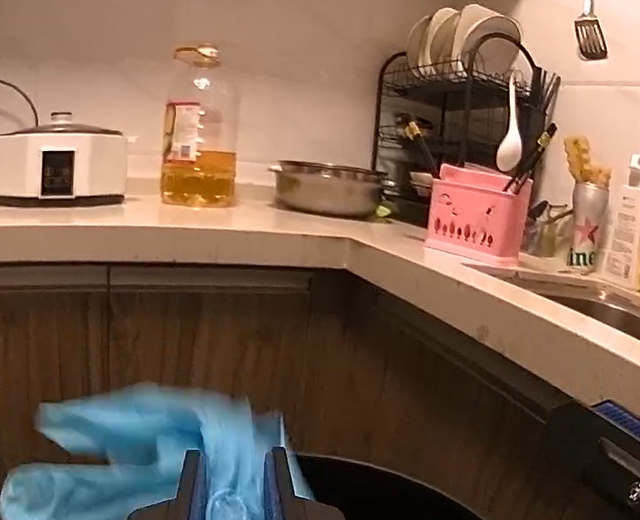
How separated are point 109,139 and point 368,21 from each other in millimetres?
818

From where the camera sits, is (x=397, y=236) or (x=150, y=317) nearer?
(x=150, y=317)

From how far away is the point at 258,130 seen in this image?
48.69 inches

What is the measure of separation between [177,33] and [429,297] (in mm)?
931

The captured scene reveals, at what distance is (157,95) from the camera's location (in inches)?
44.05

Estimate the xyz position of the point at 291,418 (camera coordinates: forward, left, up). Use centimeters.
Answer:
(79.0, 4.3, -25.5)

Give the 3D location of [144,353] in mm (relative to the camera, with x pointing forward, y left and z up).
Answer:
(674, 246, -129)

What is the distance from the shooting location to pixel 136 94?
109.7 centimetres

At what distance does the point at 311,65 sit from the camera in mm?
1261

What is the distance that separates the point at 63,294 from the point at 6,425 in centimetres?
22.3

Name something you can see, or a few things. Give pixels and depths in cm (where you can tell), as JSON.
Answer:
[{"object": "black trash bin", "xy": [409, 503], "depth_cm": 27.8}, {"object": "L-shaped counter", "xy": [78, 230], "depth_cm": 59.3}, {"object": "crumpled blue plastic bag", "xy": [144, 470]}]

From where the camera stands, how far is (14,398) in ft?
1.97

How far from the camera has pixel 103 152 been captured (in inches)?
33.07

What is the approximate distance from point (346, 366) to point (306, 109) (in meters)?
0.76

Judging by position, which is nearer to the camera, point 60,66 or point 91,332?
point 91,332

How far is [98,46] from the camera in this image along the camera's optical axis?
1040 millimetres

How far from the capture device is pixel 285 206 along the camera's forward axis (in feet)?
3.78

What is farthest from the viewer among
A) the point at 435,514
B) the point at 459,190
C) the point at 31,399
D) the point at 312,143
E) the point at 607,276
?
the point at 312,143
